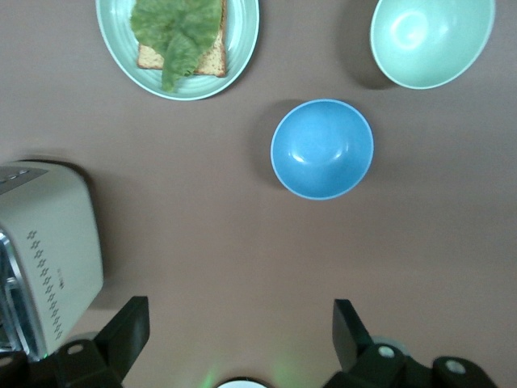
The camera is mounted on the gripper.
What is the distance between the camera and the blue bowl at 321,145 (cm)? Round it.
The depth is 45 centimeters.

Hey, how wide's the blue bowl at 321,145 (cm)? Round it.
The blue bowl at 321,145: about 14 centimeters.

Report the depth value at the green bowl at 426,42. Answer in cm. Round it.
Looks like 40 centimeters.

